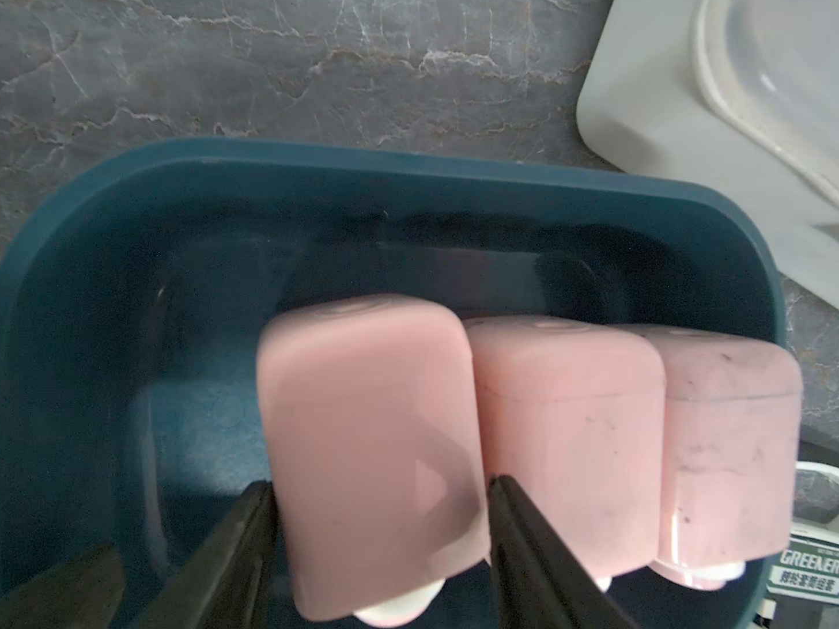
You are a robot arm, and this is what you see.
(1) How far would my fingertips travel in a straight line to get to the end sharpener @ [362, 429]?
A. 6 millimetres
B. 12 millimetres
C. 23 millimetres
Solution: C
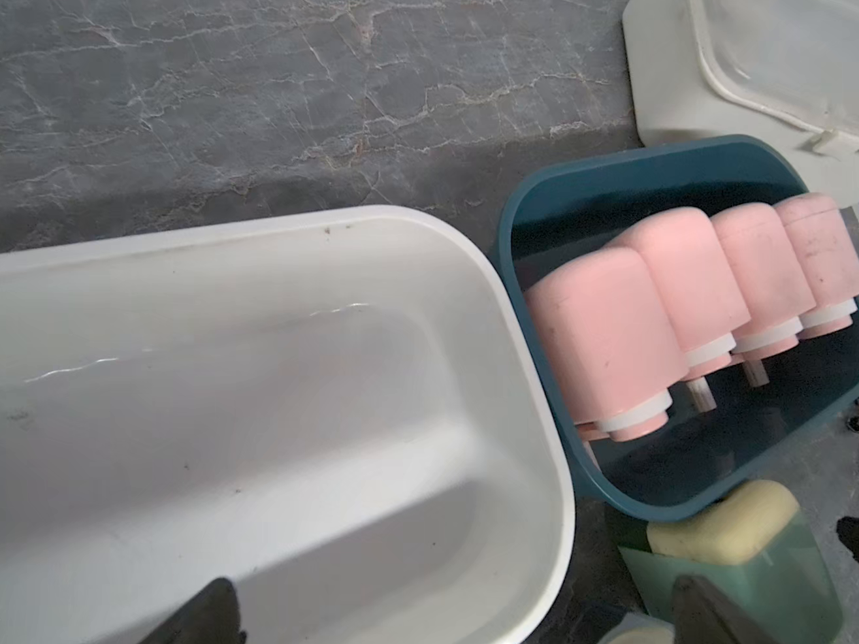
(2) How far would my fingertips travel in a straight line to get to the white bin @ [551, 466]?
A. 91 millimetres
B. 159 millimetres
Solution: A
